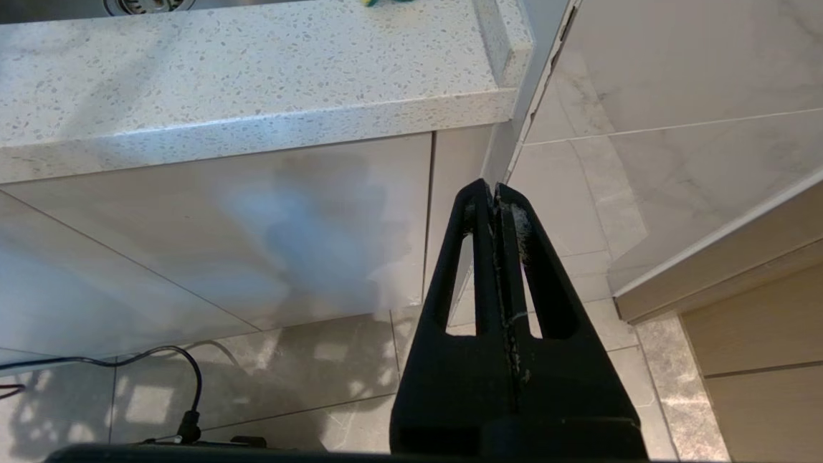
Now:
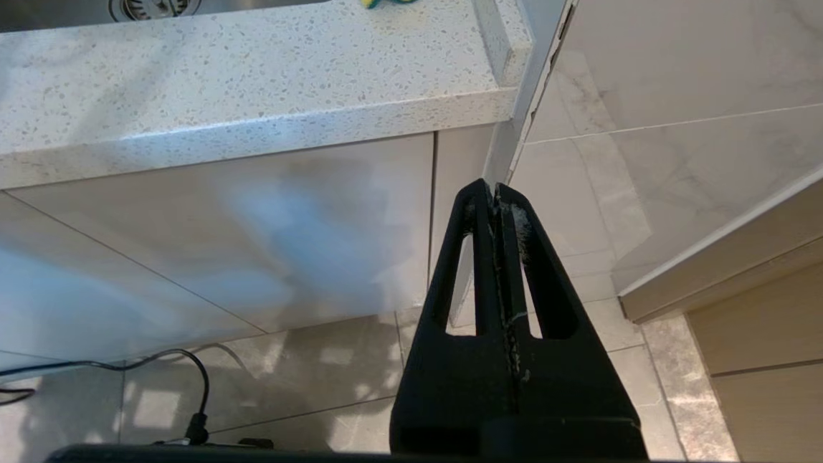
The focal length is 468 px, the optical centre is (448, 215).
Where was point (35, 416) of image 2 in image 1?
[25, 412]
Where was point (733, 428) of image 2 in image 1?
[724, 429]
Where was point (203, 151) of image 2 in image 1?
[198, 148]
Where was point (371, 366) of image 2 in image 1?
[366, 364]
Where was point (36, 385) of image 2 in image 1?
[26, 381]
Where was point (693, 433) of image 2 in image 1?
[686, 434]
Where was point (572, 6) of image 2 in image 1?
[574, 7]
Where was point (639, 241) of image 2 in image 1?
[635, 242]
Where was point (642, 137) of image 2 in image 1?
[641, 140]
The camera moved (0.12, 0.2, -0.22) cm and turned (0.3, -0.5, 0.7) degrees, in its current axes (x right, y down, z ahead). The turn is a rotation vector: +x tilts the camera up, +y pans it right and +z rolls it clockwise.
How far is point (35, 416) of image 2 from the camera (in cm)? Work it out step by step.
In image 1: (25, 412)
Lens distortion: small
Corrected for the turn = (25, 412) rotated by (-0.3, 0.5, -0.7) degrees = (34, 418)
Shift in y = 418 − 416 = 2 px, too small to triangulate
Depth ≈ 98.4 cm
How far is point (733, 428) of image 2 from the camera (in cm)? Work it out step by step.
In image 1: (724, 429)
Lens distortion: small
Corrected for the turn = (724, 429) rotated by (-0.3, 0.5, -0.7) degrees = (733, 430)
Shift in y = 430 − 428 = 2 px, too small to triangulate
Depth ≈ 86.8 cm
